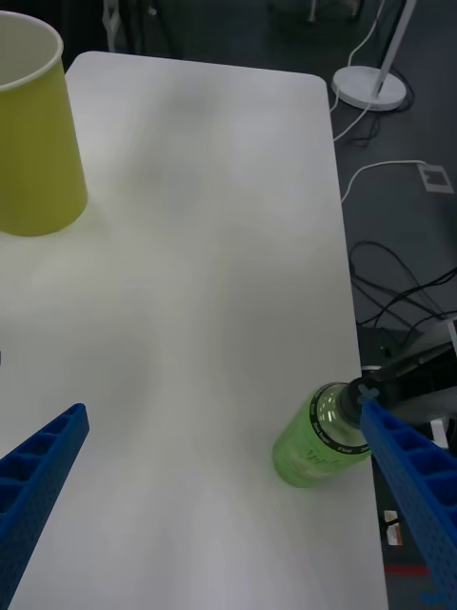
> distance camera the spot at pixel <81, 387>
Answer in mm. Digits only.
453
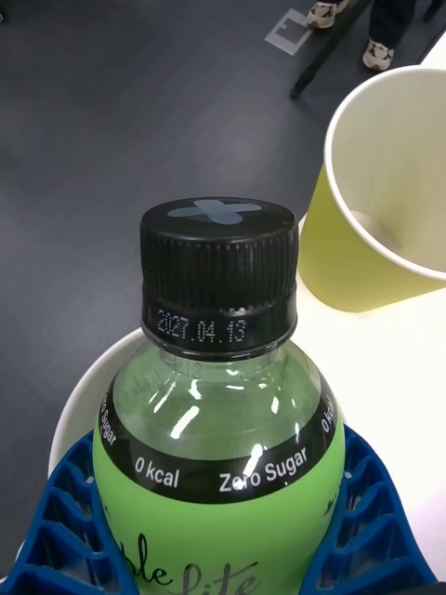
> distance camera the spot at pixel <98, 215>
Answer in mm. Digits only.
1364
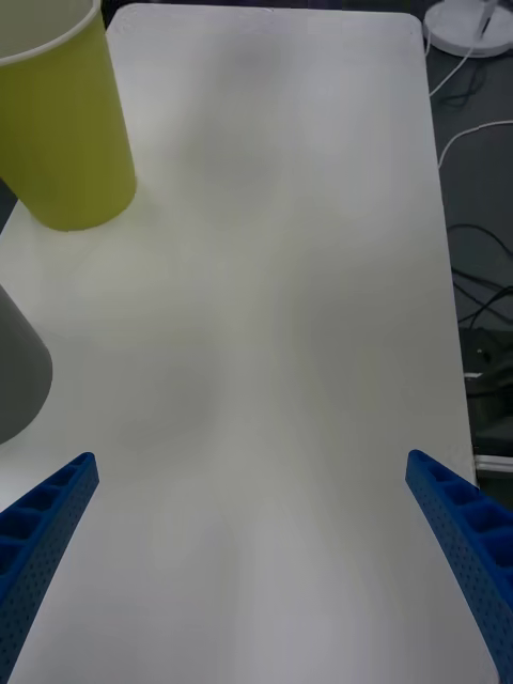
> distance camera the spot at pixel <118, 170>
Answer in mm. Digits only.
538
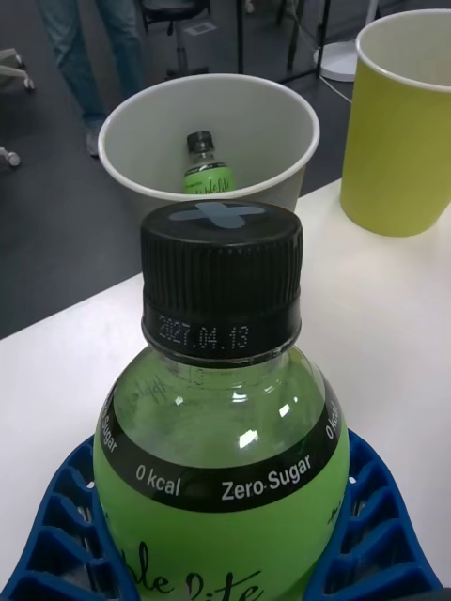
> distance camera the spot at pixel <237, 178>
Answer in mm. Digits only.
480
